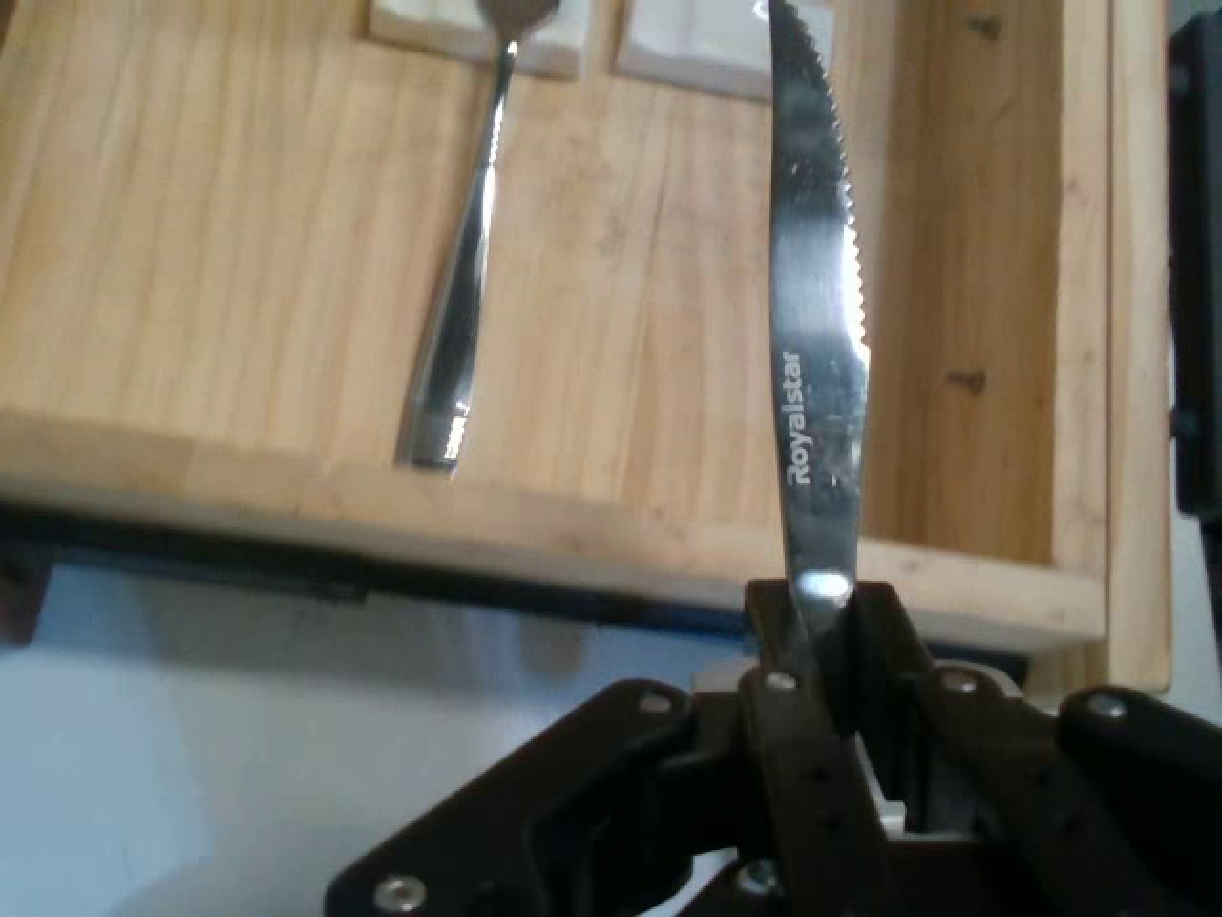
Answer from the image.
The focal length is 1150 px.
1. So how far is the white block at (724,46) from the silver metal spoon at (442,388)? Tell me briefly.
roughly 0.158 m
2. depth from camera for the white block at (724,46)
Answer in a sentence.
That's 0.407 m.
